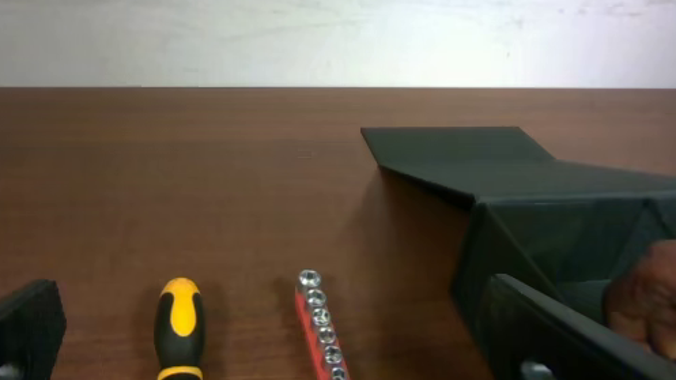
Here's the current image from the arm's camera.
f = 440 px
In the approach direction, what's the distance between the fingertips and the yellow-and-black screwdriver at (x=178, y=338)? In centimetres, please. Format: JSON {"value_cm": 10.6}
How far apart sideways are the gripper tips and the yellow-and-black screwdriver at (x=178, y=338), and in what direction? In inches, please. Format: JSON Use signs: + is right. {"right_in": -2.2}
